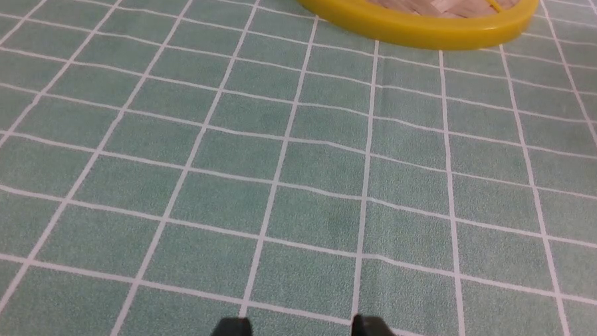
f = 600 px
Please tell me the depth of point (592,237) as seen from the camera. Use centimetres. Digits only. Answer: 33.1
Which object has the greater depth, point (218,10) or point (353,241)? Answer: point (218,10)
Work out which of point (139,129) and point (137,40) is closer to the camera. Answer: point (139,129)
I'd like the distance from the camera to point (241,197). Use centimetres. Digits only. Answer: 31.3
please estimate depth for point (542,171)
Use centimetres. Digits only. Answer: 37.1
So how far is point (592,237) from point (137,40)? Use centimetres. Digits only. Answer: 30.8
